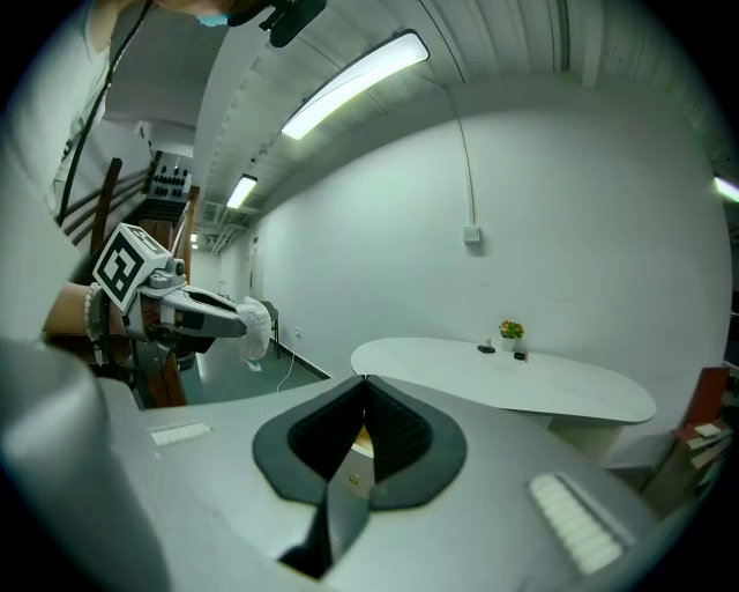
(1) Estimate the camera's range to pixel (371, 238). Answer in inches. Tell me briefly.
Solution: Along the camera's viewing axis, pixel (371, 238) is 48.3 inches out.
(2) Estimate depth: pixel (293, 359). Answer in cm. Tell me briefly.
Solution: Relative to the camera, pixel (293, 359) sits at a depth of 203.8 centimetres.
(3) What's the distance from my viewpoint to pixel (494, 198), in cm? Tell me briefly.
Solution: The camera is separated from pixel (494, 198) by 71.8 centimetres.
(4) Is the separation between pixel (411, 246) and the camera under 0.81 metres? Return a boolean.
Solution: false
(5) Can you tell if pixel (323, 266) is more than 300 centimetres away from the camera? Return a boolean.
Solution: false
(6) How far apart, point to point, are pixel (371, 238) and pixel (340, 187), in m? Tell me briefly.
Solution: A string stretched from pixel (371, 238) to pixel (340, 187) would measure 0.670 metres.
